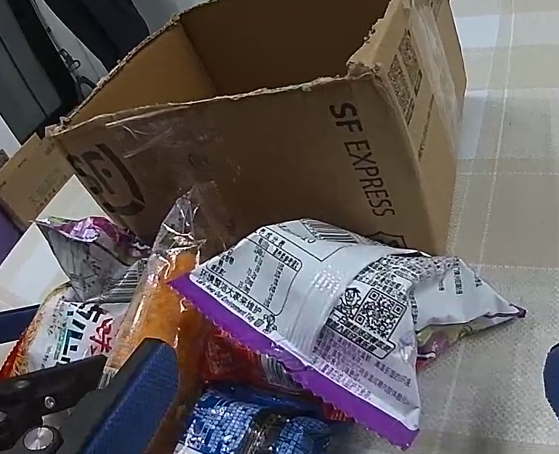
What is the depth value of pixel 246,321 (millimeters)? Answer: 141
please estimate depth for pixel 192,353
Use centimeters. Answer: 18
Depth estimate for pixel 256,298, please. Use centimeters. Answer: 14
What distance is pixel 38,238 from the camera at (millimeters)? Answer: 414
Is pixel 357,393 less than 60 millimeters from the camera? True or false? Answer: False
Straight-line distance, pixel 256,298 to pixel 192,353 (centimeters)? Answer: 5
